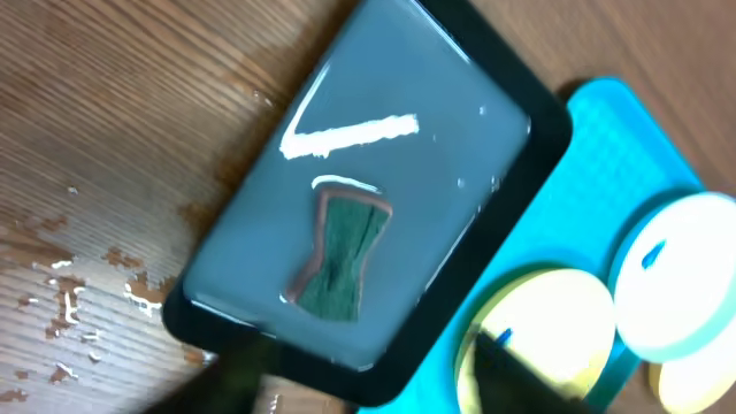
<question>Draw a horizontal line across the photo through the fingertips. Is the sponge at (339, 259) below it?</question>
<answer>No.</answer>
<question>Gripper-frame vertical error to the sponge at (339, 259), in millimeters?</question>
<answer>Shift 74 millimeters down.</answer>
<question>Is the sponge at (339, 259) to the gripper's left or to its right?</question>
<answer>left</answer>
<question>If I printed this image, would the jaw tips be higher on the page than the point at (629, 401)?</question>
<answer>Yes.</answer>
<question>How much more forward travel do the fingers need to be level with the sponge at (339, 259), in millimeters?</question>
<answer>147 millimeters along the approach axis.</answer>
